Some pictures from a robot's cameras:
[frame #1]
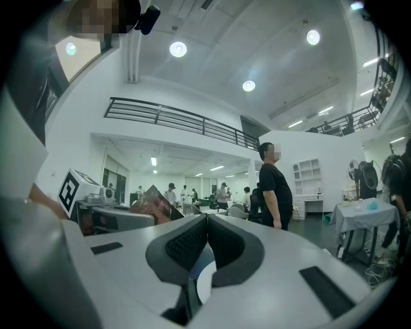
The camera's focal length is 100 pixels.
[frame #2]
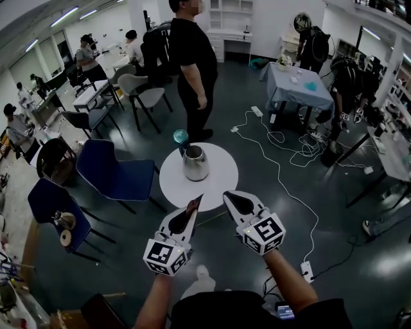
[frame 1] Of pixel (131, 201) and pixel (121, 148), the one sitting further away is pixel (131, 201).
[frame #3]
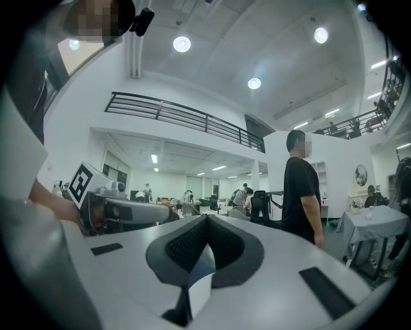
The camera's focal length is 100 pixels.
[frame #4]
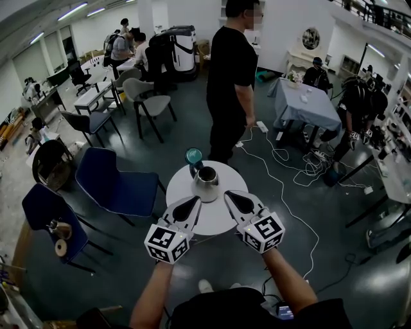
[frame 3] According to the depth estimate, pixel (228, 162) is 16.6 ft from the camera.
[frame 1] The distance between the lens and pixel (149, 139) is 8.5 ft.
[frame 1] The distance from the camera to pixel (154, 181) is 23.2 ft.
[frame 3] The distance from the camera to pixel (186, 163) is 18.0 ft.
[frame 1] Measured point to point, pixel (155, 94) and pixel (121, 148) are 8.8 ft apart.
